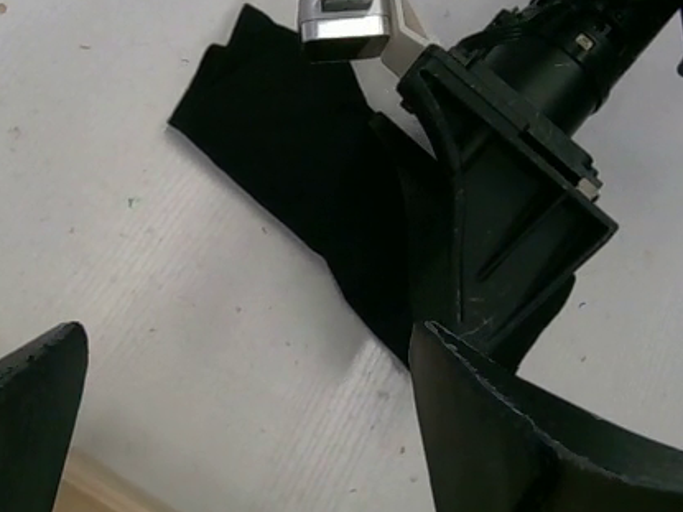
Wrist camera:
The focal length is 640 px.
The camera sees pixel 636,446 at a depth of 3.4 inches.
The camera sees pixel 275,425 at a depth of 12.4 inches.
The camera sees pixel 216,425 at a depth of 12.1 inches.
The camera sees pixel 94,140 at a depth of 12.4 inches.
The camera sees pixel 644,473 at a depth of 2.9 inches.
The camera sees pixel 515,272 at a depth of 10.3 inches.
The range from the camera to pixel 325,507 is 12.5 inches.
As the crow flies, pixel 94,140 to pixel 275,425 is 6.7 inches.
